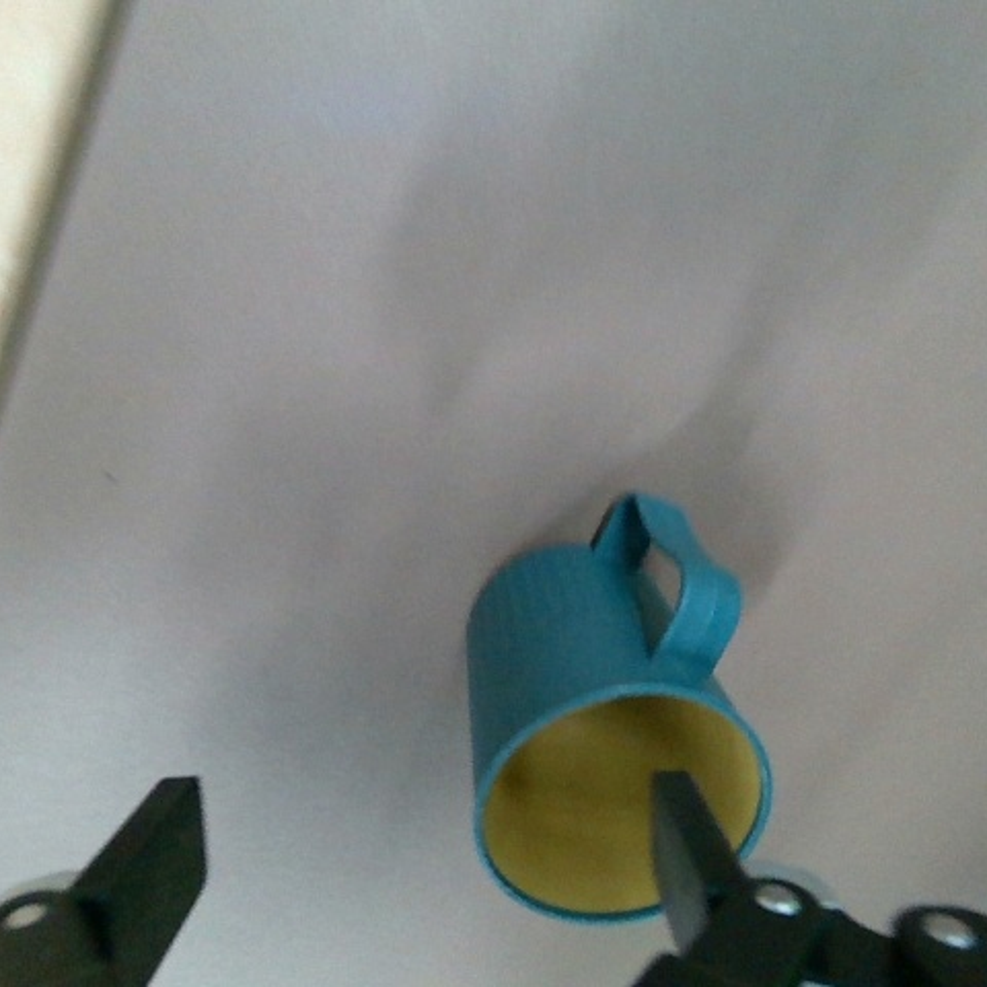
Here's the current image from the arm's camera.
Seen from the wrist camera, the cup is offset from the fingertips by 3.8 centimeters to the right.
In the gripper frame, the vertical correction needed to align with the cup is 0.9 centimeters up.
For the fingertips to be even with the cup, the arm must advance 3.1 centimeters.
